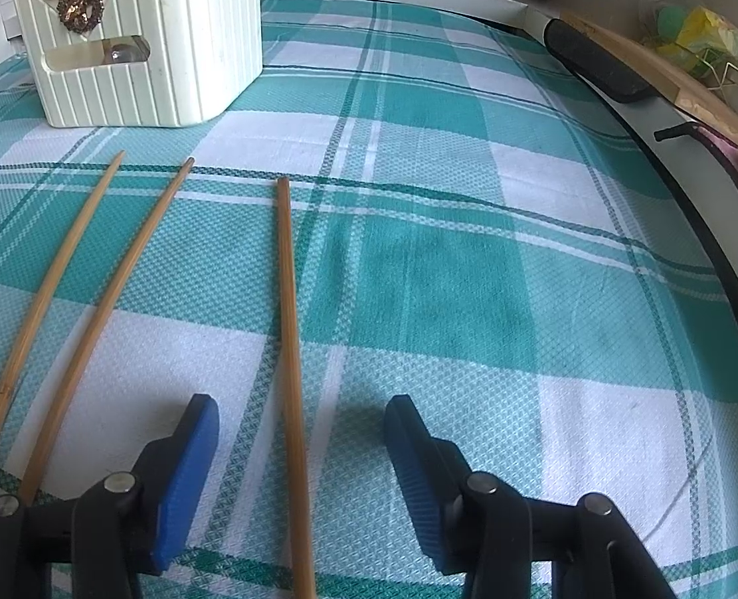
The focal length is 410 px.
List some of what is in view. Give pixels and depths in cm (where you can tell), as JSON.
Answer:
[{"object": "wooden board", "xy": [659, 70]}, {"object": "darker chopstick", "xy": [287, 301], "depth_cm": 14.8}, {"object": "cream ribbed holder", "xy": [174, 50], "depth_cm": 18.4}]

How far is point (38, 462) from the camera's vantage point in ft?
0.302

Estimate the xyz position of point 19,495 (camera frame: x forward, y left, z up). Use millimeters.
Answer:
(83, 108, -65)

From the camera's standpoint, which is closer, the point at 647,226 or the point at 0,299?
the point at 0,299

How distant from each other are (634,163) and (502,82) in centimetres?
14.7

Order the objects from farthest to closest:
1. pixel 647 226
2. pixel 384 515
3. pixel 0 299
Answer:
pixel 647 226 > pixel 0 299 > pixel 384 515

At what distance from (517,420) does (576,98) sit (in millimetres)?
387

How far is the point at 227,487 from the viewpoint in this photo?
0.343 feet

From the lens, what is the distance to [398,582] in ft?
0.309

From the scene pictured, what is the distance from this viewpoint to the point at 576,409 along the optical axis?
0.444 ft

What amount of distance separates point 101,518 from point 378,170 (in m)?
0.200

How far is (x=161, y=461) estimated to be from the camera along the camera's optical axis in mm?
76

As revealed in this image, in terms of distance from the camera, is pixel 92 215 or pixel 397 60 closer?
pixel 92 215

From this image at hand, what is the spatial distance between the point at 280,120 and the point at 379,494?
0.729ft

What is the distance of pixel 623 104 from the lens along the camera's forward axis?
1.025 ft

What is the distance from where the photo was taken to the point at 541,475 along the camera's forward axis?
118 mm

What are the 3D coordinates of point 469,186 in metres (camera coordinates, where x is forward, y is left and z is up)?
(0.215, -0.057, 0.061)

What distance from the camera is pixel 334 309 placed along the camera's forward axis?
15.0 cm
